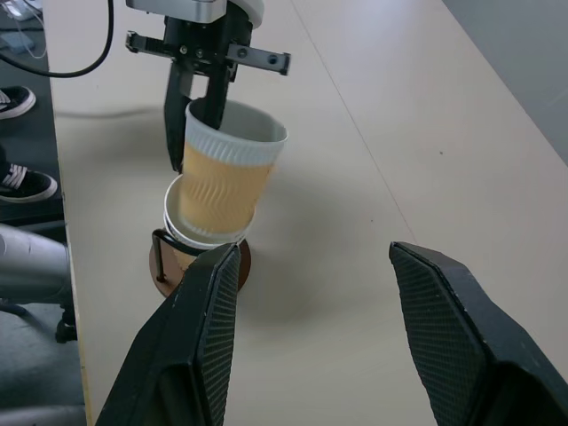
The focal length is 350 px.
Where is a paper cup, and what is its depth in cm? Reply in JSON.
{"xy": [229, 160], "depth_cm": 21.9}
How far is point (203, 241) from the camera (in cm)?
26.6
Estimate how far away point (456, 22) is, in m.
0.75
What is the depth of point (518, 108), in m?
0.66
